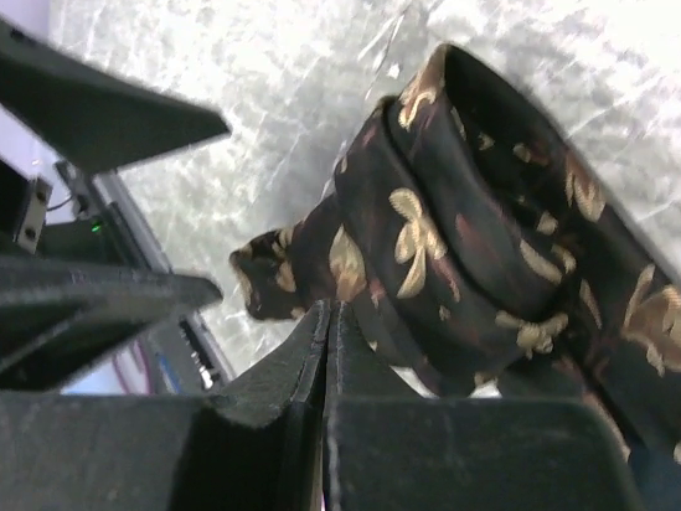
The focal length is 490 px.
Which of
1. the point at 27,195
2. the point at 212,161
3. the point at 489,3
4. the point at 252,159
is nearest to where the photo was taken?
the point at 489,3

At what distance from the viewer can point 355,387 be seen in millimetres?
83

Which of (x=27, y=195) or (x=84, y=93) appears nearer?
(x=84, y=93)

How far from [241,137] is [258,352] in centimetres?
14.4

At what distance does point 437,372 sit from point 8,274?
13.0 centimetres

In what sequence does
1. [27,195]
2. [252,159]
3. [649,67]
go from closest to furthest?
[649,67] → [27,195] → [252,159]

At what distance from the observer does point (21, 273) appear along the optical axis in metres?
0.14

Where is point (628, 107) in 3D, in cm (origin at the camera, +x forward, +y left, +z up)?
(14.4, -8.7, 4.5)

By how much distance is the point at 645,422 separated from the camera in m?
0.15

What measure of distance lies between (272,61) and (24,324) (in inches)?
7.22

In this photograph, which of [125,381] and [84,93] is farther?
[125,381]

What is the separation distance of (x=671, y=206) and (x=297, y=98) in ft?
0.60

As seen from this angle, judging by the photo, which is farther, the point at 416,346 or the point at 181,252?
the point at 181,252

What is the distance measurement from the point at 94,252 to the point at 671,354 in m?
0.50

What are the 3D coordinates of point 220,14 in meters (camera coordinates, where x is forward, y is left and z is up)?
(0.300, 0.074, 0.149)

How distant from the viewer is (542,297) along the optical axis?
13.0cm

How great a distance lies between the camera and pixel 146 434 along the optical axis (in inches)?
1.29

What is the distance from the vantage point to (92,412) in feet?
0.11

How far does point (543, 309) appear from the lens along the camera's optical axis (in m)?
0.14

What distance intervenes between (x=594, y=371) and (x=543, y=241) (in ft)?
0.19

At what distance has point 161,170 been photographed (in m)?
0.40

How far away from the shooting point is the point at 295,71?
256 millimetres

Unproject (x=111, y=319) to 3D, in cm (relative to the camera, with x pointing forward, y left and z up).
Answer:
(16.4, 7.7, -2.1)
